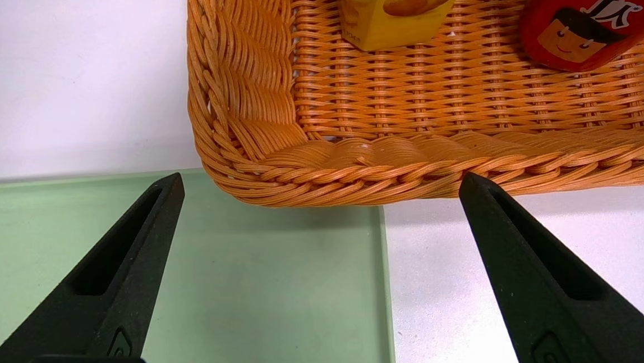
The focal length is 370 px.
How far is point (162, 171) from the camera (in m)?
0.24
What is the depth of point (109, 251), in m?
0.09
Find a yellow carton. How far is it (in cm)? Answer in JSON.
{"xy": [387, 21], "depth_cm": 19.1}
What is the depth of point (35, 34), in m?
0.27
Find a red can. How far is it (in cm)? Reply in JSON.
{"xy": [579, 28], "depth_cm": 17.0}
